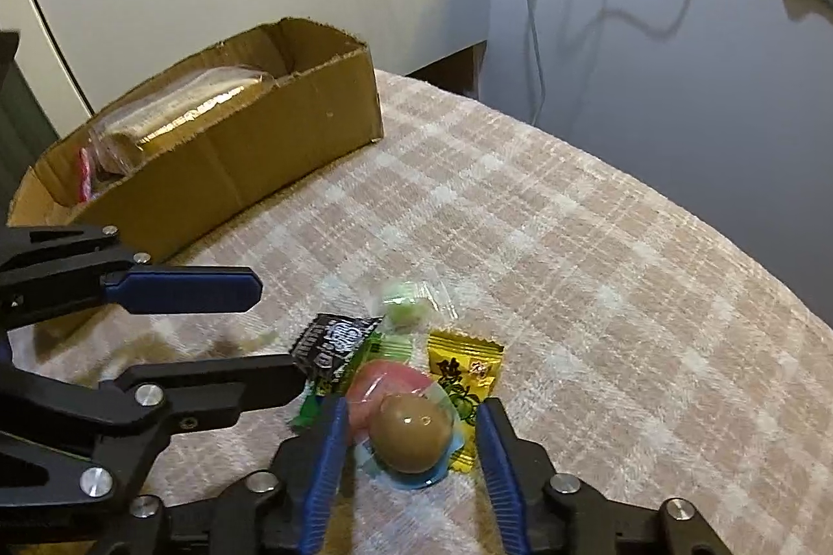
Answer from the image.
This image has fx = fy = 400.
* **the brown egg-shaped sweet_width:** 26mm
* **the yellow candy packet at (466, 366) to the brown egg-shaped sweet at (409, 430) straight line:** 32mm
